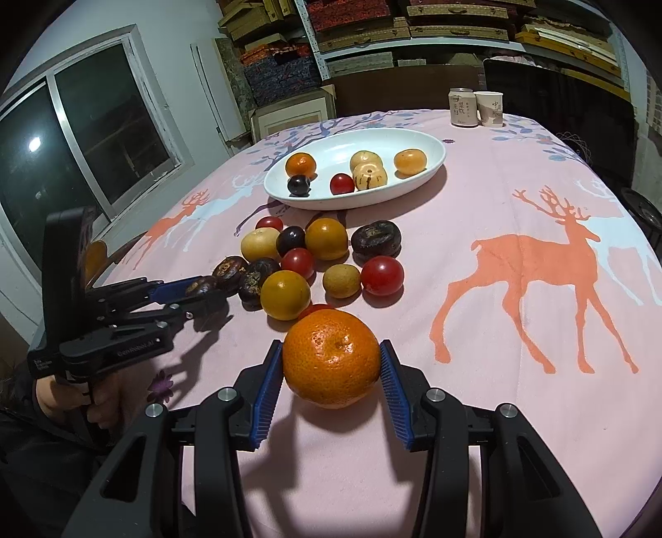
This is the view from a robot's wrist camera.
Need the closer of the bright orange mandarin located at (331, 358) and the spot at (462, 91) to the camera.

The bright orange mandarin located at (331, 358).

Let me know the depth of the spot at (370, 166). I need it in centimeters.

About 26.4 cm.

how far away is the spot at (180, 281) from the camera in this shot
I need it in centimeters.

About 20.8 cm.

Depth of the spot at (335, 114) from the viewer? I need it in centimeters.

About 126.8 cm.

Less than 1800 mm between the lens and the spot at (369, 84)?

Yes.

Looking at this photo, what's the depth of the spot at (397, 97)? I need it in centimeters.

About 110.8 cm.

